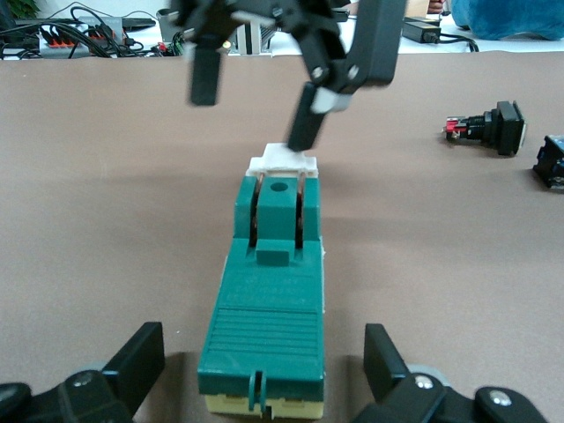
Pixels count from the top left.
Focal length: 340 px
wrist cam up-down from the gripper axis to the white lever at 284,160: Up: 90 millimeters
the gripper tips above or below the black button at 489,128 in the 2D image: Below
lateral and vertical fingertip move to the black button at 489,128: Right: 196 millimeters, up: 128 millimeters
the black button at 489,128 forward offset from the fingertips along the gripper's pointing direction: 155 millimeters
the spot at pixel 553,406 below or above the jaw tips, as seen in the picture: Below
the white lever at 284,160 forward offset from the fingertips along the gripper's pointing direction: 39 millimeters
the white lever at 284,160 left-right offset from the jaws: Right: 10 millimeters
